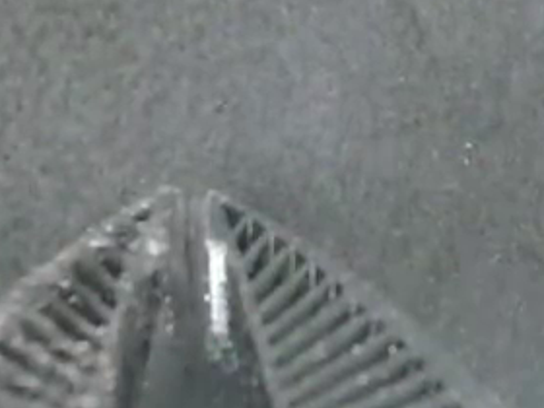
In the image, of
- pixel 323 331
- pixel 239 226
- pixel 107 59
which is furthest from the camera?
pixel 107 59

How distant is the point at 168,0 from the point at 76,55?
19 mm

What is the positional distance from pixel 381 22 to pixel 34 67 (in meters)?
0.066

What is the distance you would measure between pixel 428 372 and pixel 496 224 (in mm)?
82

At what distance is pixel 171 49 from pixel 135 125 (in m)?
0.015

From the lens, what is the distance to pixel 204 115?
6.10 inches

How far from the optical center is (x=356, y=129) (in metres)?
0.165

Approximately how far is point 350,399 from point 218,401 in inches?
1.93

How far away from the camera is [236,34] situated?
0.158m

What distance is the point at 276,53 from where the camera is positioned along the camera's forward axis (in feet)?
0.526

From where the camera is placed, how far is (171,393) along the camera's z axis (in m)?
0.139

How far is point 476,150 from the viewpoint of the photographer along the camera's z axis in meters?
0.174

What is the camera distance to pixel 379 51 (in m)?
0.168

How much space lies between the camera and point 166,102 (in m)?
0.153

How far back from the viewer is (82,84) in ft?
0.485

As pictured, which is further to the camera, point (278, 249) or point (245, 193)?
point (245, 193)

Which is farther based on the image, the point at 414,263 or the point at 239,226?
the point at 414,263

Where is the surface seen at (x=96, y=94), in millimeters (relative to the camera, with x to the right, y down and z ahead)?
(-30, -19, 148)

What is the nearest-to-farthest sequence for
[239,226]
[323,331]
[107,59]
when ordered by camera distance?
[323,331] → [239,226] → [107,59]

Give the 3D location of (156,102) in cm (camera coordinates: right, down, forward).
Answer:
(-2.0, -1.8, 15.2)

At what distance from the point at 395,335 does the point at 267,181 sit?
2.35 inches

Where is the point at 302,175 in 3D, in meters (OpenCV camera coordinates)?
(0.005, -0.005, 0.161)
